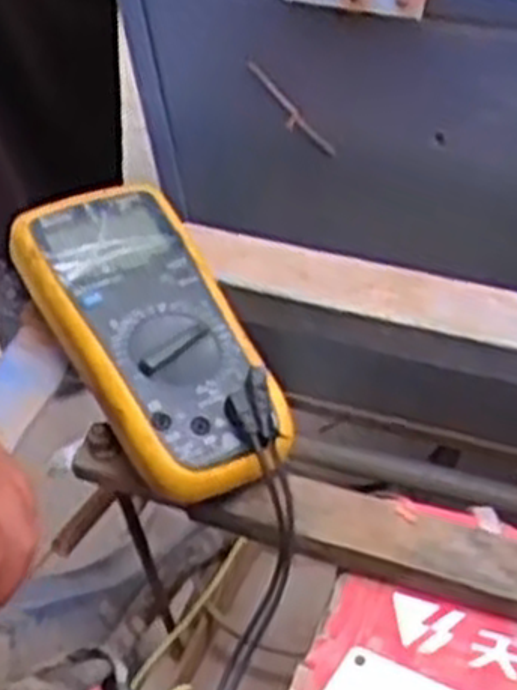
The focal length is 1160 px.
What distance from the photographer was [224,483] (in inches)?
21.85

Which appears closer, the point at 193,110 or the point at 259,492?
the point at 259,492

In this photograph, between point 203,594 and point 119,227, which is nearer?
point 119,227

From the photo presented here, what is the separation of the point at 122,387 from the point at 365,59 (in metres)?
0.21

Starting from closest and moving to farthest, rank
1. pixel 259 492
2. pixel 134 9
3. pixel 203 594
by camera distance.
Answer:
pixel 259 492, pixel 134 9, pixel 203 594

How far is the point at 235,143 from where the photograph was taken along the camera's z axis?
2.255ft

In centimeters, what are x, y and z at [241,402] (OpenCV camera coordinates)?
(-0.8, 2.8, 55.3)

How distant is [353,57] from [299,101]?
1.86 inches

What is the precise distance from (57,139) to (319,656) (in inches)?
25.05

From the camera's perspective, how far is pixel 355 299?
2.031ft

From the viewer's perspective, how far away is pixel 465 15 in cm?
56.6

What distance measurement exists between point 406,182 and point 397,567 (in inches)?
9.12

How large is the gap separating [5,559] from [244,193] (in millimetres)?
308

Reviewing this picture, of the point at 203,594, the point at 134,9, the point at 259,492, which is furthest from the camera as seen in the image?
the point at 203,594

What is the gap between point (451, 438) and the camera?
80.3 centimetres

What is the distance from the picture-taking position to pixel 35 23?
3.158 feet

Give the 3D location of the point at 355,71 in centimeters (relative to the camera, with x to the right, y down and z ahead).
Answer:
(5.1, -14.0, 61.4)

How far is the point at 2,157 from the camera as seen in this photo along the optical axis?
1070mm

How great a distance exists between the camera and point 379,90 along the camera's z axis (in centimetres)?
61.9

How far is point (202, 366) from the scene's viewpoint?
575 mm

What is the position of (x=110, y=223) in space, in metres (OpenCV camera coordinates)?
(-0.075, -0.061, 0.614)

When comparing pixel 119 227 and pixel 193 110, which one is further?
pixel 193 110

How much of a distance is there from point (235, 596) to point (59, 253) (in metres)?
0.27
